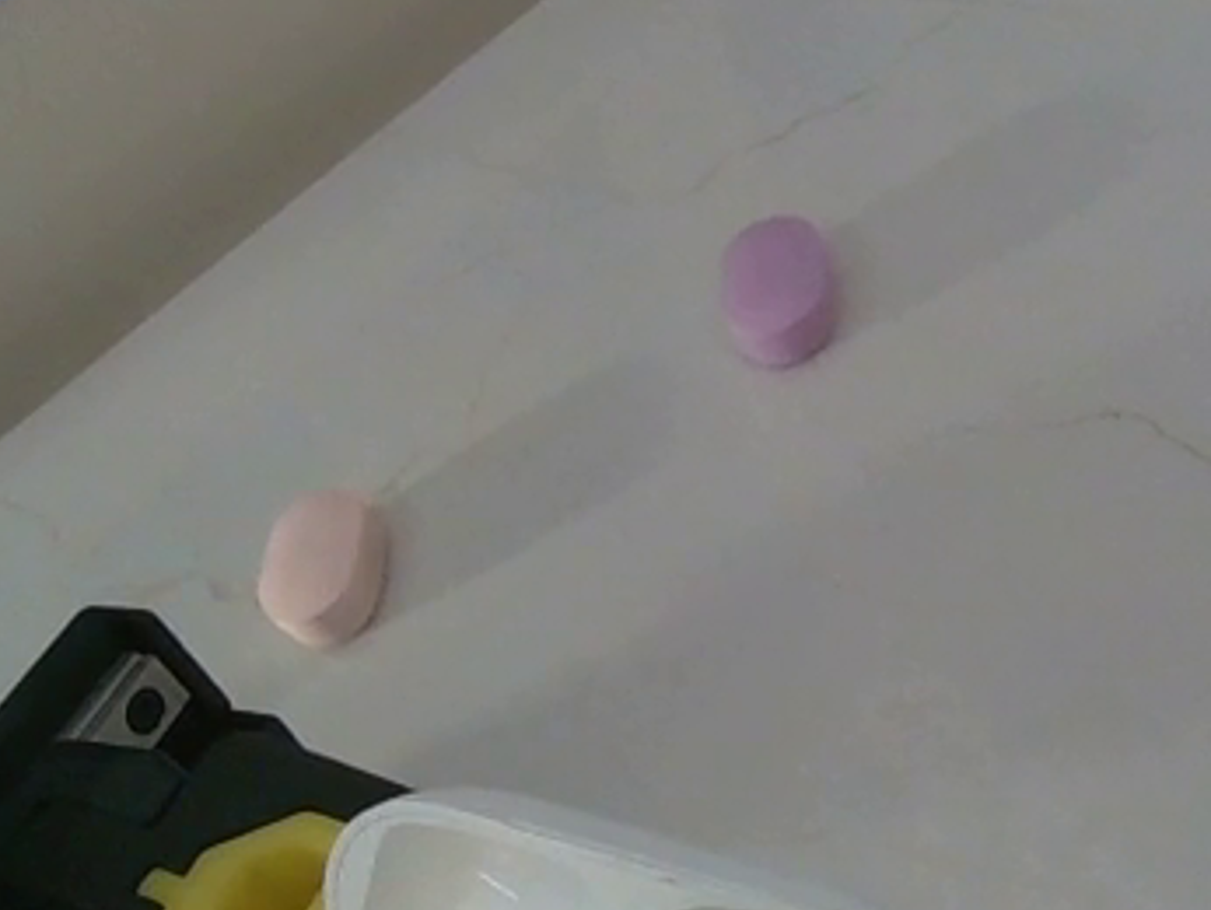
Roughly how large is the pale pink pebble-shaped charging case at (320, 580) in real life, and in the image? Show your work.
Actual size ≈ 6.0 cm
Endpoints: (308, 645), (339, 491)
Size in the image = √((339 − 308)² + (645 − 491)²) = 157 px
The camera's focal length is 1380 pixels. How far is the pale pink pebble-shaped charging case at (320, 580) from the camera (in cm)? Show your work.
Depth = focal length × actual size ÷ size in the image = 1380 × 6.0 ÷ 157 = 52.7 cm
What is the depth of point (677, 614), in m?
0.478
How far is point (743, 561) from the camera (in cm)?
48.1
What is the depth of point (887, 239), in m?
0.543
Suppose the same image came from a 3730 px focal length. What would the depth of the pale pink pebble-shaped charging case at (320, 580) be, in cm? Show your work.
Depth = focal length × actual size ÷ size in the image = 3730 × 6.0 ÷ 157 = 142.5 cm
